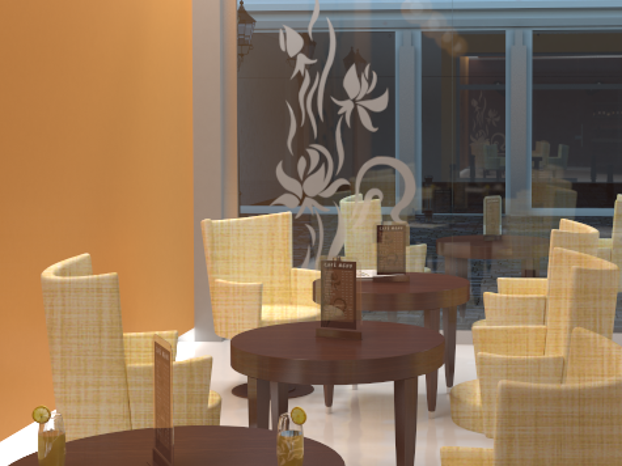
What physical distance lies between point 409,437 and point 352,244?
3.86m

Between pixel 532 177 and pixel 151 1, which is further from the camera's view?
pixel 532 177

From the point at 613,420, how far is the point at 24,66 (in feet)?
12.8

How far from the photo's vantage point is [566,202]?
795 centimetres

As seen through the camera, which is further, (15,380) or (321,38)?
(321,38)

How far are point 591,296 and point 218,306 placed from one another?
280cm

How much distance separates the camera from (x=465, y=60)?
315 inches

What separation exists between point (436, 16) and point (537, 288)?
94.0 inches

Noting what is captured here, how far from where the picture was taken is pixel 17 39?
5.58 meters

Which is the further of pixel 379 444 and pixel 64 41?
pixel 64 41

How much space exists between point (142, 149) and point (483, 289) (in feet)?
8.43

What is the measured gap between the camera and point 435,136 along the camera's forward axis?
8081 millimetres

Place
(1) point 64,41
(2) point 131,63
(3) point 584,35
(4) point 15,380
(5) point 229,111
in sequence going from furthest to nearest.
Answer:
(5) point 229,111, (3) point 584,35, (2) point 131,63, (1) point 64,41, (4) point 15,380

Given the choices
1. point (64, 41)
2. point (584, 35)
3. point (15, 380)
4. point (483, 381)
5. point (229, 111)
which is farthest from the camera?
point (229, 111)

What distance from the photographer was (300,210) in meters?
8.32

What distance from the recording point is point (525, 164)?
798cm

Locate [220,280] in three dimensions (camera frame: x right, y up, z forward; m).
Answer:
(-0.50, -0.27, 6.62)

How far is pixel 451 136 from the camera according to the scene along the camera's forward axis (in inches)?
317

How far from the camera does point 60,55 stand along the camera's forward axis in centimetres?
607

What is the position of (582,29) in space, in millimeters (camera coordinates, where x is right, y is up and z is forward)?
(1864, 1401, 7815)

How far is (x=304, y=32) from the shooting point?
26.9ft

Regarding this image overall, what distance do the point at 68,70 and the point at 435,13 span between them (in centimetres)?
289

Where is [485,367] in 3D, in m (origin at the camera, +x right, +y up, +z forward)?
(0.66, -0.51, 4.41)
